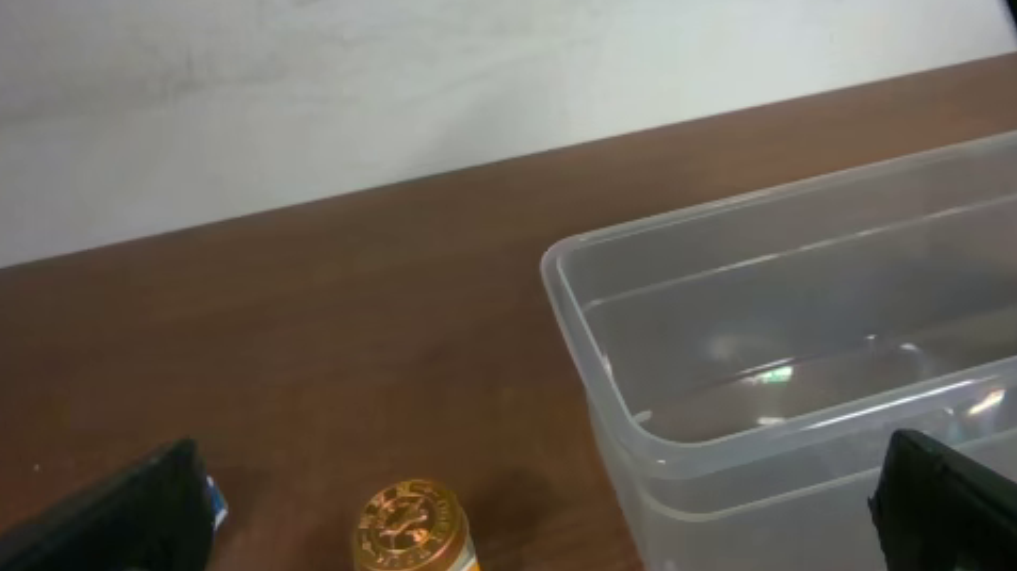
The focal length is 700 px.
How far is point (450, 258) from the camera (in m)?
0.49
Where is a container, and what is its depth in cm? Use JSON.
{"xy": [787, 318], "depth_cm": 33.9}
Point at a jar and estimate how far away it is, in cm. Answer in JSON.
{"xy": [416, 567], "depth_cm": 22.7}
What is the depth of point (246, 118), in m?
0.57
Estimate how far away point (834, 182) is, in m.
0.31
